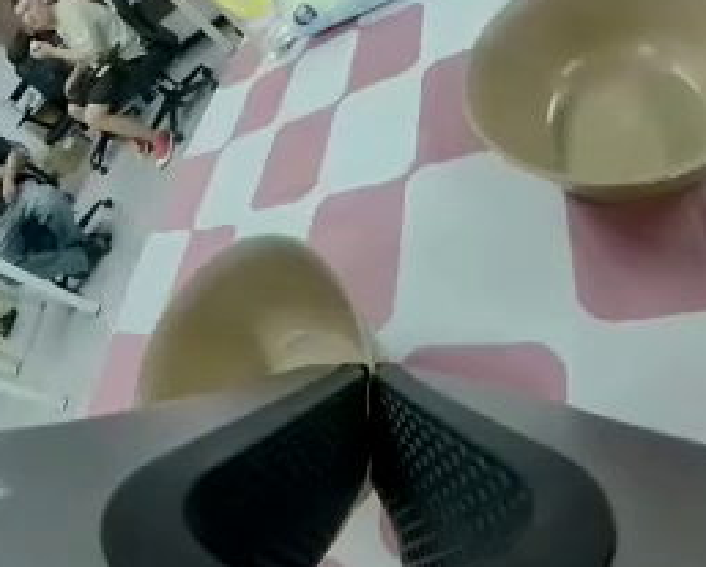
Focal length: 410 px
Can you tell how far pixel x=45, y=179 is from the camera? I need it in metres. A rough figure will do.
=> Maybe 2.1 m.
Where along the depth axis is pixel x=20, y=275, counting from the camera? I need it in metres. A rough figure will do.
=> The depth is 1.7 m.
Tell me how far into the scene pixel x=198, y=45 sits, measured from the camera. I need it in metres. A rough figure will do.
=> Around 2.9 m.
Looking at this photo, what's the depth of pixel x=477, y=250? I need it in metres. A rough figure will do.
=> 0.2 m or so.
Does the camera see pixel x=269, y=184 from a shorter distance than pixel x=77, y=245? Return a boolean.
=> True
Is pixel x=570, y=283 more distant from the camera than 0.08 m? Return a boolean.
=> True
